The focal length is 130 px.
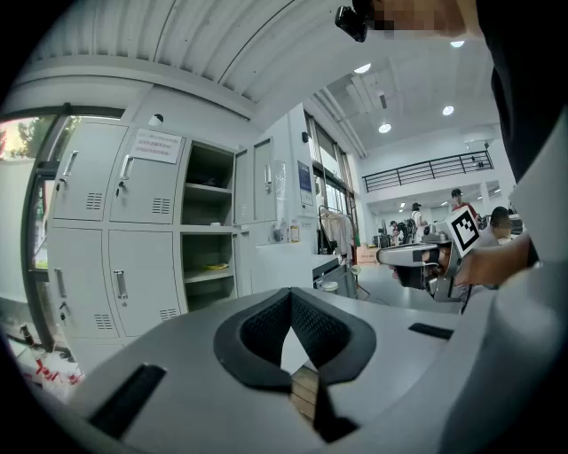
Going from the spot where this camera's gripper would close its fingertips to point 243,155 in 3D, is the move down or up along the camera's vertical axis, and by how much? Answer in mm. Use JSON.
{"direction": "up", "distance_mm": 438}

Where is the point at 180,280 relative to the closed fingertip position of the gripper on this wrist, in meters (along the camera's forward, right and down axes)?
(0.334, -0.441, 0.177)

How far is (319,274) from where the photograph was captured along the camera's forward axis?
1.210 m

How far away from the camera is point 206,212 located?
87.5 centimetres

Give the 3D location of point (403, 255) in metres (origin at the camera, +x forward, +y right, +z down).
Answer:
(0.178, 0.195, 0.052)

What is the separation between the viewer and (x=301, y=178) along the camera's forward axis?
1902mm

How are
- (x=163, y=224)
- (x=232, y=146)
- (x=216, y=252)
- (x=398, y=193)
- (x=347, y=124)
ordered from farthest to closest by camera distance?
(x=398, y=193)
(x=347, y=124)
(x=232, y=146)
(x=216, y=252)
(x=163, y=224)

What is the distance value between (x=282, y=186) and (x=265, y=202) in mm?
521

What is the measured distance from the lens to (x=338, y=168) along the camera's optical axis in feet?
14.165

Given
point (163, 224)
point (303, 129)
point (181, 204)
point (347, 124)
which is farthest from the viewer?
point (347, 124)

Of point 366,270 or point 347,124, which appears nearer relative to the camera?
point 366,270

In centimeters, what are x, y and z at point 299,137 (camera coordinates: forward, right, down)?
(208.6, 23.3, -151.6)

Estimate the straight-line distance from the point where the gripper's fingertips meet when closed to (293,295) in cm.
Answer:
1.4

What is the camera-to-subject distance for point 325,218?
2284 mm

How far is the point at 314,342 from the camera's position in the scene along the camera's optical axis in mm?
73

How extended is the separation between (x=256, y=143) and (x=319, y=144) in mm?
3590

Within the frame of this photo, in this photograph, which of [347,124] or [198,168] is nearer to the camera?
[198,168]

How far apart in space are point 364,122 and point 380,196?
3.133 metres

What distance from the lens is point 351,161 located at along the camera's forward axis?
5.215 m

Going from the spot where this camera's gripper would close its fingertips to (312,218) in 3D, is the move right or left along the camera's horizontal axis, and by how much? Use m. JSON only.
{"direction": "right", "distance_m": 0.396}

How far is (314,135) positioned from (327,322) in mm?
4150

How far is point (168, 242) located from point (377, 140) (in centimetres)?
763.0

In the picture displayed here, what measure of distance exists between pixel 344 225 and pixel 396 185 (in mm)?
4460

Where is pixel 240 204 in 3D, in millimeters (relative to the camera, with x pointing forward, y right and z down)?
(661, -231, -105)

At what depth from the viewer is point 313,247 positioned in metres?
1.928

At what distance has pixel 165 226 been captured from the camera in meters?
0.431

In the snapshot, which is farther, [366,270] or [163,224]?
[366,270]
